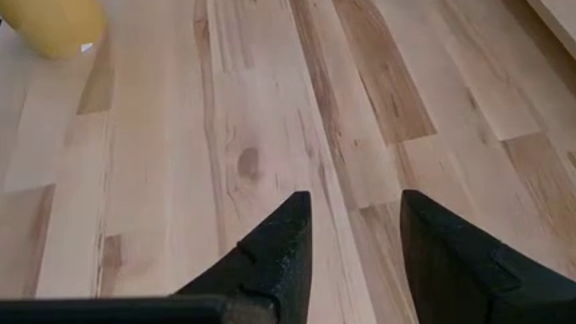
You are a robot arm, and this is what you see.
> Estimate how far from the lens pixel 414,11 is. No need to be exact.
43 centimeters.
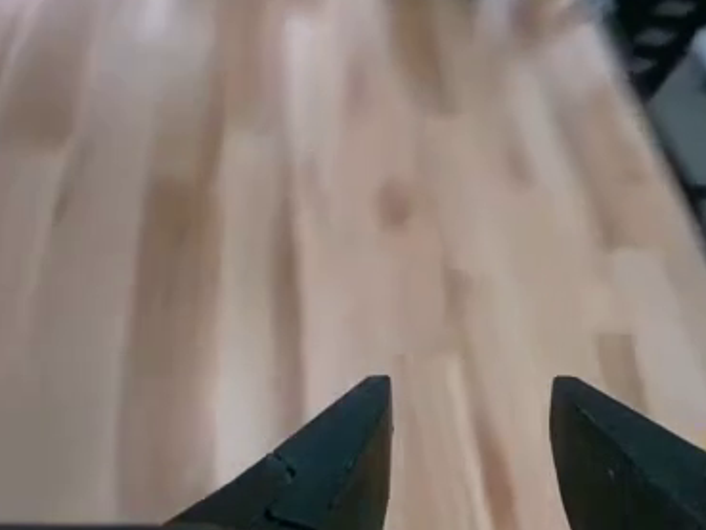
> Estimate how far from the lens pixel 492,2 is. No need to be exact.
60 centimeters.
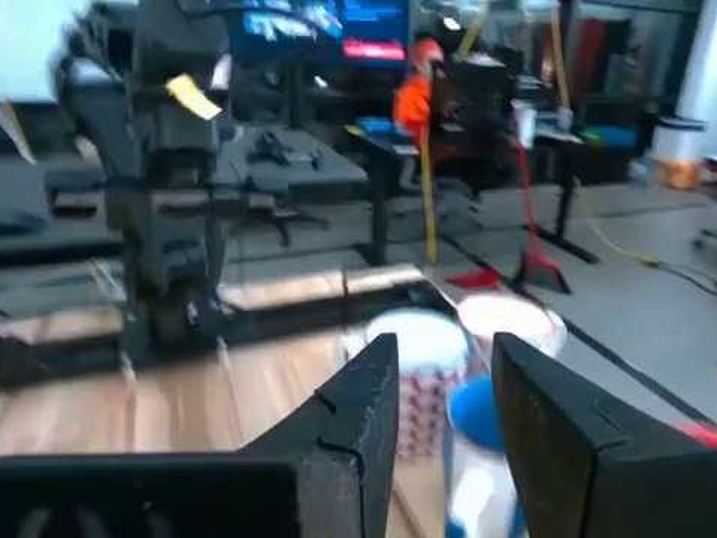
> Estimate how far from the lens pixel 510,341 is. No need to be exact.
10 centimeters.
